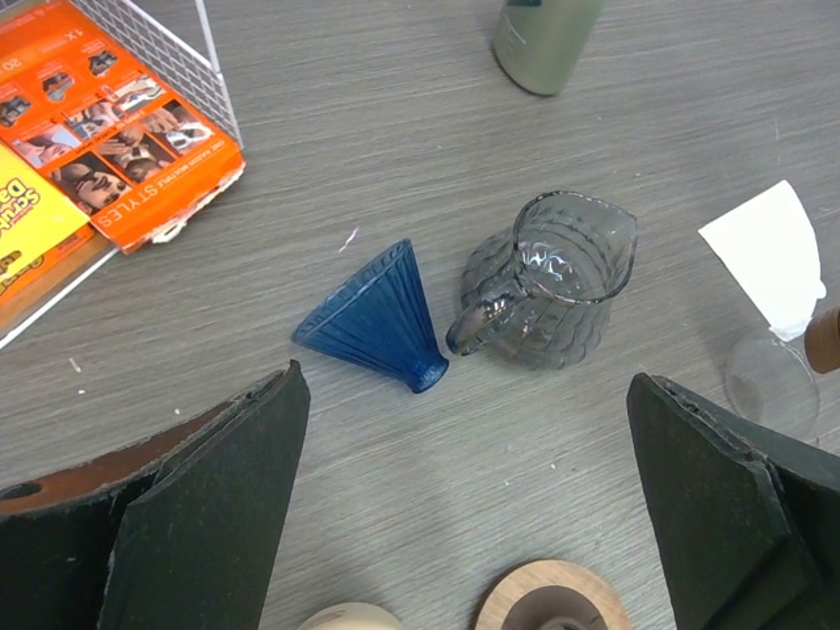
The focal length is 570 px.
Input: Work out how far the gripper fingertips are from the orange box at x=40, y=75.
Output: 0.400 metres.
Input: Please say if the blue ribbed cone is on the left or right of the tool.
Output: Left.
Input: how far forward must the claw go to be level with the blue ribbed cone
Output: 0.130 metres.
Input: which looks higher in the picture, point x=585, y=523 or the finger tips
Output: The finger tips.
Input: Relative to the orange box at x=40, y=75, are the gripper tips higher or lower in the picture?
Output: Lower.
